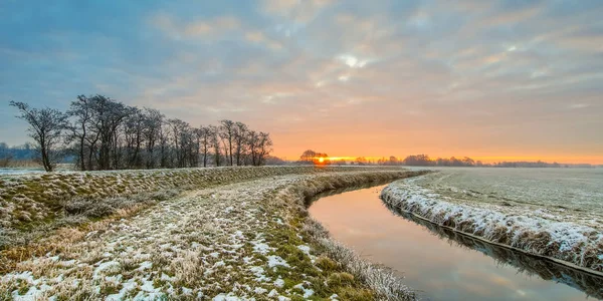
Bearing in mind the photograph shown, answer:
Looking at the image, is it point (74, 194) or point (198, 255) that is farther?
point (74, 194)

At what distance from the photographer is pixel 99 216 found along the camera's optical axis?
41.8 ft

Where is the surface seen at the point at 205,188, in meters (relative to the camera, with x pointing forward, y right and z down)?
(26.03, -10.15, 3.99)

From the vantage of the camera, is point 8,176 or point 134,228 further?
point 8,176

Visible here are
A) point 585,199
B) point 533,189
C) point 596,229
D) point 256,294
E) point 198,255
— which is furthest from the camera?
point 533,189

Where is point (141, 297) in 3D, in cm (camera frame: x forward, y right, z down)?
(559, -364, 334)

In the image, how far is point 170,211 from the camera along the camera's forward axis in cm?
1408

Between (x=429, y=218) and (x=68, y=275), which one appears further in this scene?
(x=429, y=218)

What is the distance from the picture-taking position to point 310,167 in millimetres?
62875

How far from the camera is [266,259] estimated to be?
799cm

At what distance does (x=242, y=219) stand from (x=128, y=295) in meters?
6.96

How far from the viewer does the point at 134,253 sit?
7797 mm

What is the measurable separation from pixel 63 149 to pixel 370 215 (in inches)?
1767

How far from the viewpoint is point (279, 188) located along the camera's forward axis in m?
23.6

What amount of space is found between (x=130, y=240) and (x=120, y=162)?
45496mm

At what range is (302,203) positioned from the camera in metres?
20.8

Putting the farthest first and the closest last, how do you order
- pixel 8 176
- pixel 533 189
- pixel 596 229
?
pixel 533 189
pixel 8 176
pixel 596 229

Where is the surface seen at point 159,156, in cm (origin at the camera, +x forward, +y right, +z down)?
(5072, -2931, 114)

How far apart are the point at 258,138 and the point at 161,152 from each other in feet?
97.8

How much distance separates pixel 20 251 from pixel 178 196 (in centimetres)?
1215

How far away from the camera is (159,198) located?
714 inches

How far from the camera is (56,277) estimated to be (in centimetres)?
622

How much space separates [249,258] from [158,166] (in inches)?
2039
